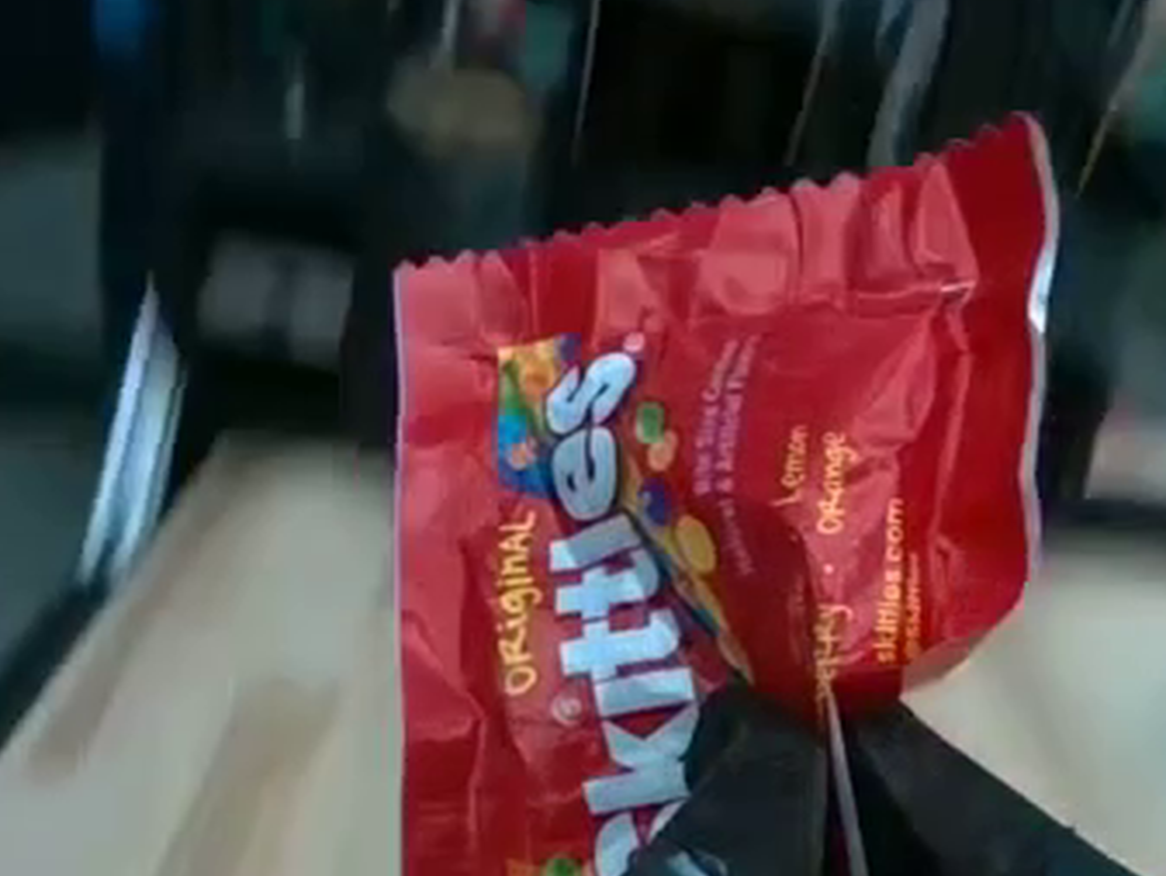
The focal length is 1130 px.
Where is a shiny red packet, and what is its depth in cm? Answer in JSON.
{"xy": [717, 503], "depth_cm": 10.8}
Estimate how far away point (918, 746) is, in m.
0.092
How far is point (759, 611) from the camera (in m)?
0.105
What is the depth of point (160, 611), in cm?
43.1
